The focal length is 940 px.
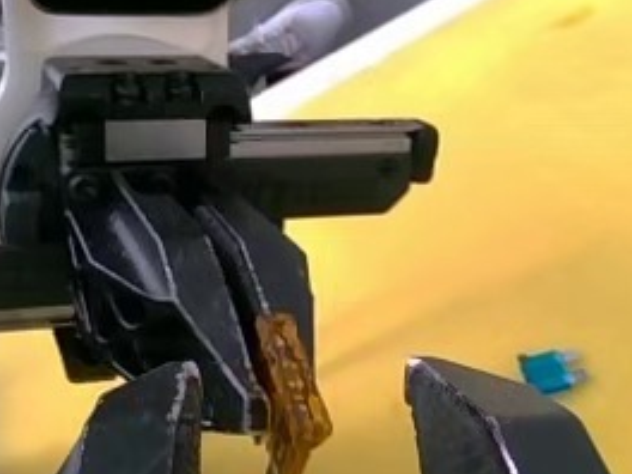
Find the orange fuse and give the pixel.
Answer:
[290, 408]

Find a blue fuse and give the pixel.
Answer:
(549, 372)

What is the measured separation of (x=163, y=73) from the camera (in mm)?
175

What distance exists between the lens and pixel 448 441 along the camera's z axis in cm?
9.3

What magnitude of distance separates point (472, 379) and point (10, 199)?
111 mm

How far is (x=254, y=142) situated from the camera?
0.178m

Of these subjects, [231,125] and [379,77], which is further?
[379,77]

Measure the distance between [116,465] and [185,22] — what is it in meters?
0.137

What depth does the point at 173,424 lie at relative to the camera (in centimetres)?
7.6

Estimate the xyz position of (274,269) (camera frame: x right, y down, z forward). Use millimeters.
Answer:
(-6, 4, 128)

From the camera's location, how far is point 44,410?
1.322 ft

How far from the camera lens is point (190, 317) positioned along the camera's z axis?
0.387ft

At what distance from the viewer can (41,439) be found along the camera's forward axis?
1.264ft

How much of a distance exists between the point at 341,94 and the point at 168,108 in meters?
0.382

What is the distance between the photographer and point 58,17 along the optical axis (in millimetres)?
182

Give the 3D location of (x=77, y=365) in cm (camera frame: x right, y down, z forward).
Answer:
(-4.7, 2.5, 18.1)

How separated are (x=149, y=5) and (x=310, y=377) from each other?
0.105 metres
